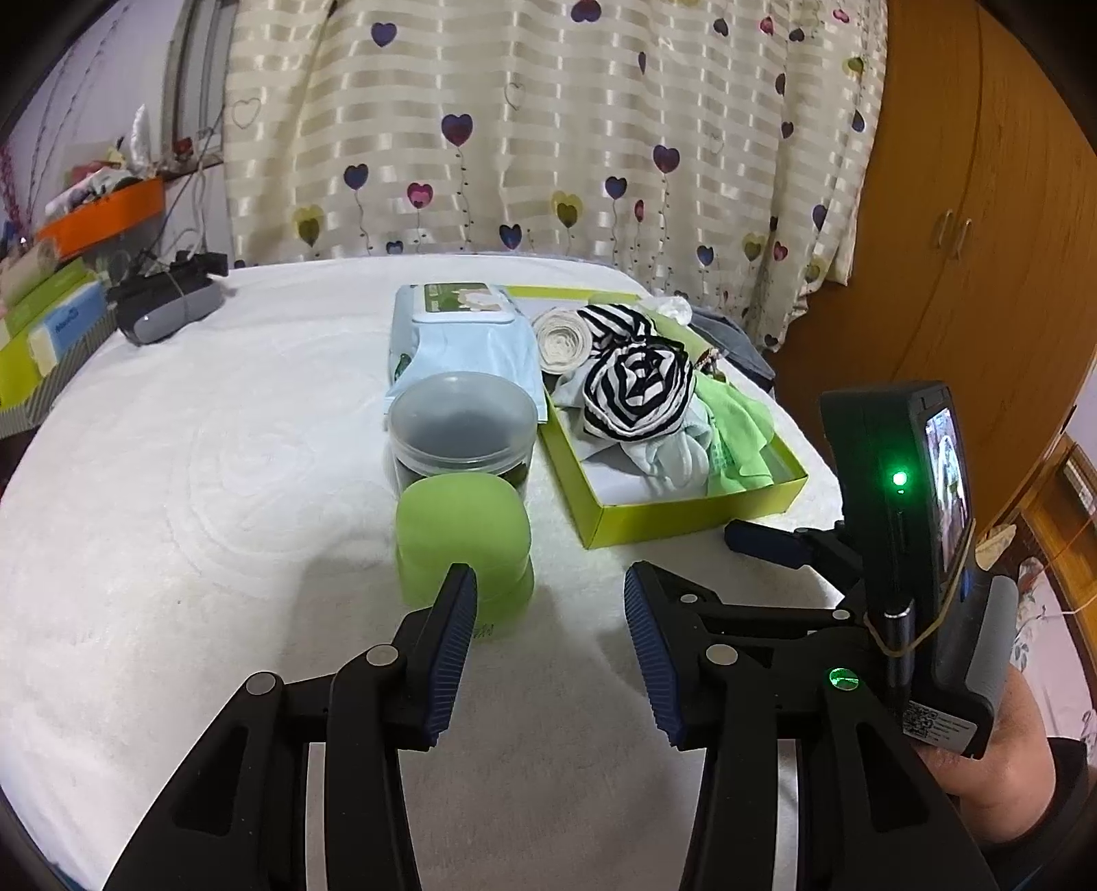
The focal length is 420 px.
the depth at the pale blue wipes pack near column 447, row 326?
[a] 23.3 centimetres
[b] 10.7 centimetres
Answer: [a] 23.3 centimetres
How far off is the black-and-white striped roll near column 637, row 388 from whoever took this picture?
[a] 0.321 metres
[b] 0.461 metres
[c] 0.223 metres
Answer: [c] 0.223 metres
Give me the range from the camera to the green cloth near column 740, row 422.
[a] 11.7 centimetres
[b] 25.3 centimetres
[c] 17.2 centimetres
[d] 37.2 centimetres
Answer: [b] 25.3 centimetres
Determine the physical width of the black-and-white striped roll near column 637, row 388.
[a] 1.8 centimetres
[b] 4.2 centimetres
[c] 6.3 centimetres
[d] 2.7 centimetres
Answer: [c] 6.3 centimetres
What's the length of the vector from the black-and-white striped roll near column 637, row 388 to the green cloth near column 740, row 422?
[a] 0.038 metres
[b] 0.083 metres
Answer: [b] 0.083 metres
